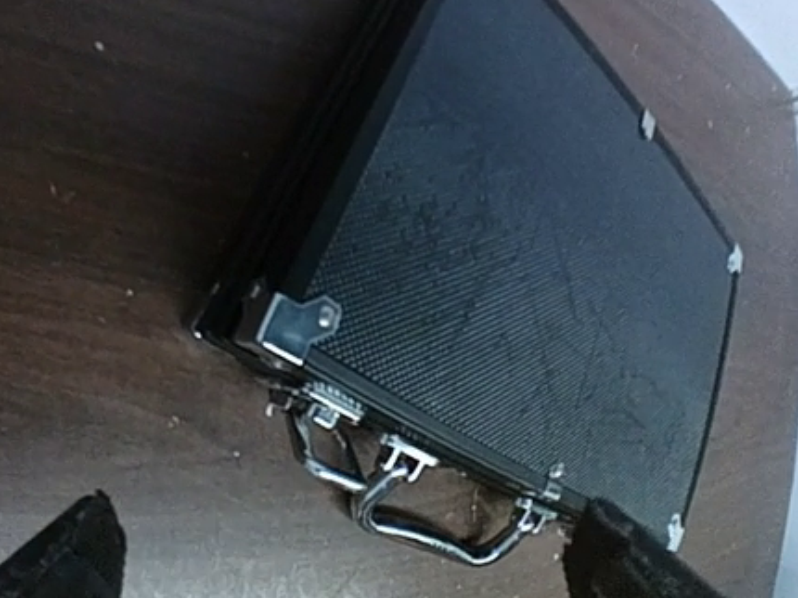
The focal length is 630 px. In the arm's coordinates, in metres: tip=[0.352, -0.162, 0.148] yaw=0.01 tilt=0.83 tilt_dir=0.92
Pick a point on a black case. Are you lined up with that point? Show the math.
Black case: pixel (481, 270)
Where the gripper would land, going straight down: (129, 427)
Offset right in the image ~ 0.106 m
Offset up in the image ~ 0.058 m
Image right, in the arm's axes = (cos(yaw), sin(yaw)) = (cos(0.01), sin(0.01)) = (1.000, 0.010)
Image up, in the arm's axes = (-sin(yaw), cos(yaw)) = (-0.010, 1.000)
Move = offset right * image right + offset up * image up = 0.106 * (1.000, 0.010) + 0.058 * (-0.010, 1.000) = (0.105, 0.059) m
Target = tip + move = (0.352, -0.162) + (0.105, 0.059) = (0.457, -0.103) m
Length of the move = sqrt(0.105**2 + 0.059**2) = 0.120 m
Lined up (within 0.02 m)? 0.120 >= 0.02, so no
